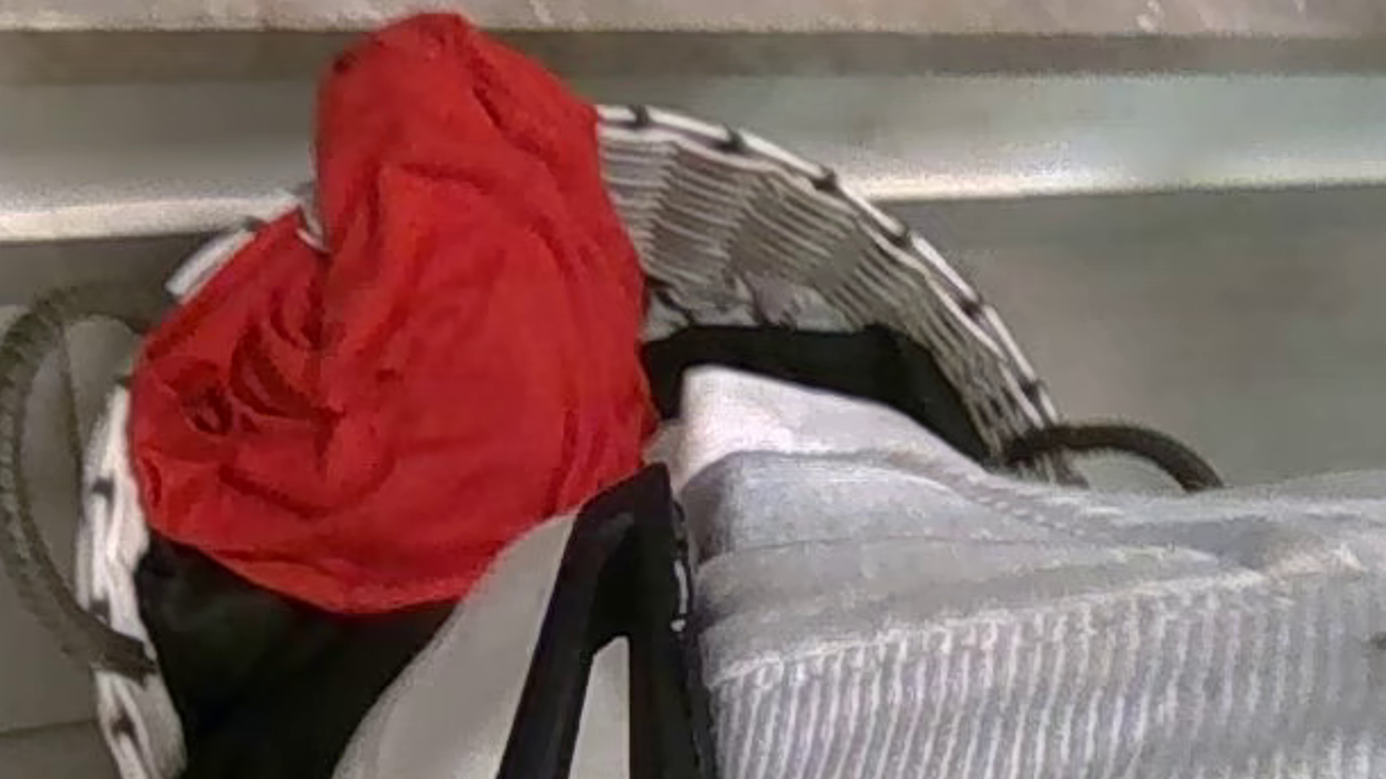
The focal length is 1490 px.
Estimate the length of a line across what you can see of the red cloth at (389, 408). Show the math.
True size ≈ 21.5 cm
Endpoints: (269, 589), (590, 110)
Apparent size = √((590 − 269)² + (589 − 110)²) = 577 px
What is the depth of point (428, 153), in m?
0.506
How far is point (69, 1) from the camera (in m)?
0.592
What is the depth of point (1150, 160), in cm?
94.5
